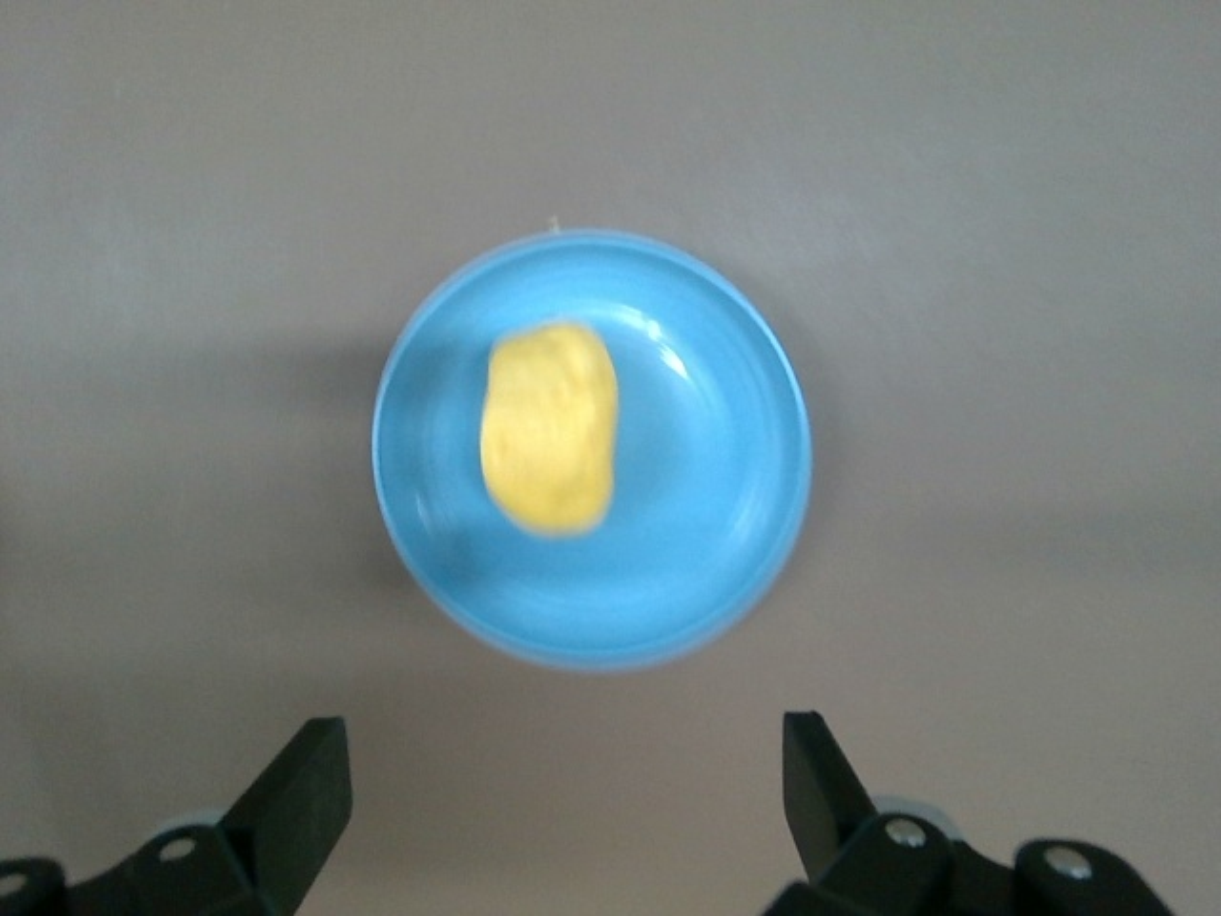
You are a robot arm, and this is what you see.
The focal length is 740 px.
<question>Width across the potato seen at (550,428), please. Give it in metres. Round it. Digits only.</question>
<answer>0.06</answer>
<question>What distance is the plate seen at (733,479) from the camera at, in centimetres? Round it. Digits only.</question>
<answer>34</answer>
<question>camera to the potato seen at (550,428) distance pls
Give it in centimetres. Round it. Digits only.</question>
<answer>31</answer>
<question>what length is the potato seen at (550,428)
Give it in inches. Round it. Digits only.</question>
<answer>4</answer>
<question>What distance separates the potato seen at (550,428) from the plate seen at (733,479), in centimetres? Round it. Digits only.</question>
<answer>9</answer>
